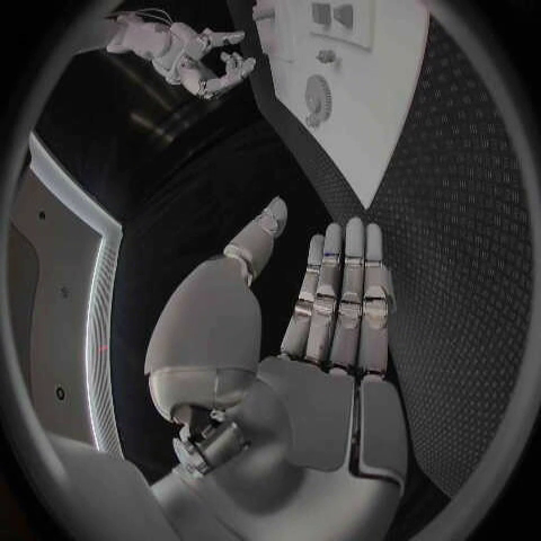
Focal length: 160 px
**Question:** Between the surface at column 185, row 255 and the surface at column 140, row 212, how far is it? I need it in centimeters. Round it. Leave out the unit.
**Answer:** 110

**Question:** How much distance separates the camera from the surface at column 223, row 151? I need it in centimeters. Round it. Leave out the unit.
**Answer:** 131

**Question:** Please report the distance between the lens and the surface at column 382, row 219. I need it in centimeters. Round it. Leave out the unit.
**Answer:** 18

**Question:** i need the depth for the surface at column 384, row 130
I need it in centimeters. Round it. Leave out the unit.
**Answer:** 11

**Question:** Which is nearest the camera out of the surface at column 185, row 255 and the surface at column 260, row 143?
**Answer:** surface at column 185, row 255

**Question:** Looking at this photo, what's the depth of the surface at column 140, row 212? I need it in centimeters. Round it. Leave out the unit.
**Answer:** 134

**Question:** the depth at the surface at column 384, row 202? I need it in centimeters. Round it. Leave out the unit.
**Answer:** 17

